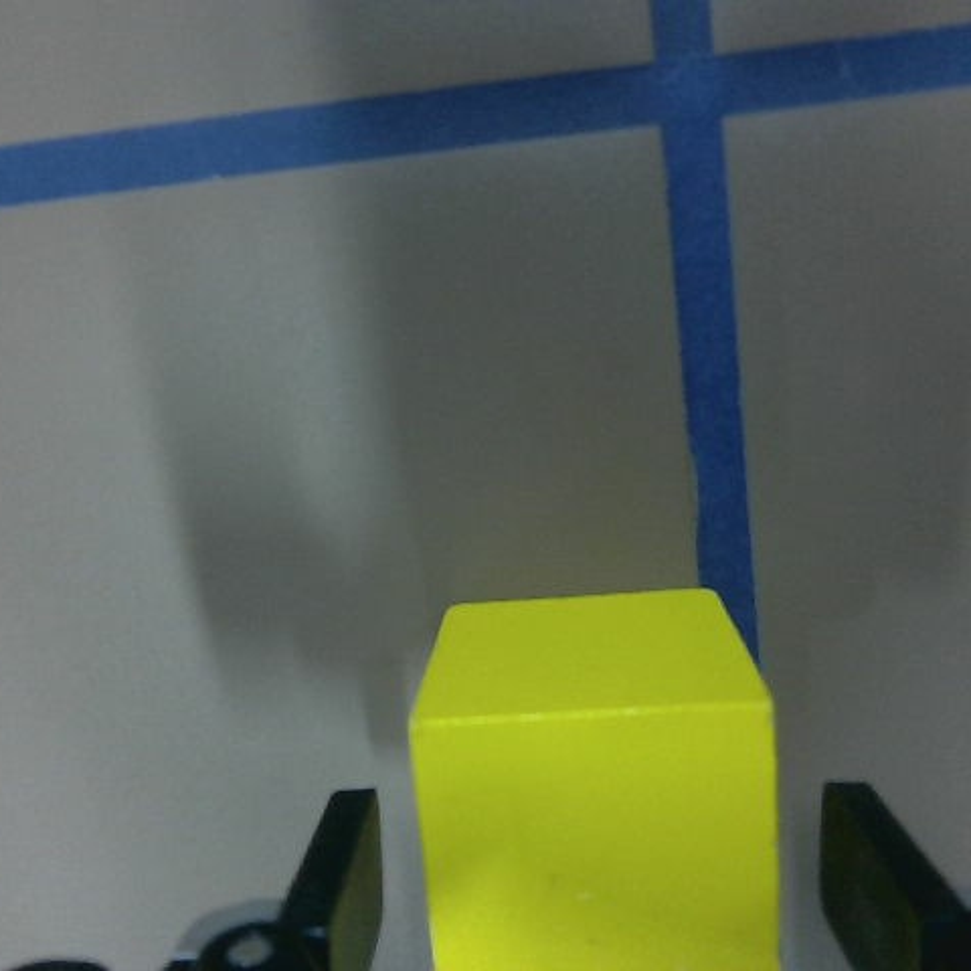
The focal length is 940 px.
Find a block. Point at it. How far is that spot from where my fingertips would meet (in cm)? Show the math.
Where the fingertips would meet: at (598, 825), depth ≈ 16.0 cm
Block: at (593, 747), depth ≈ 12.7 cm
Ahead = object depth − fingertip depth = 12.7 − 16.0 = -3.3 cm
Right of the fingertips ≈ -0.3 cm
Down from the fingertips ≈ -2.3 cm
Distance = √(ahead² + right² + down²) = √((-3.3)² + (-0.3)² + (-2.3)²) = 4.0 cm
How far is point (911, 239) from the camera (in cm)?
16.1
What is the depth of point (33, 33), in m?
0.157
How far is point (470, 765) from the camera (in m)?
0.127
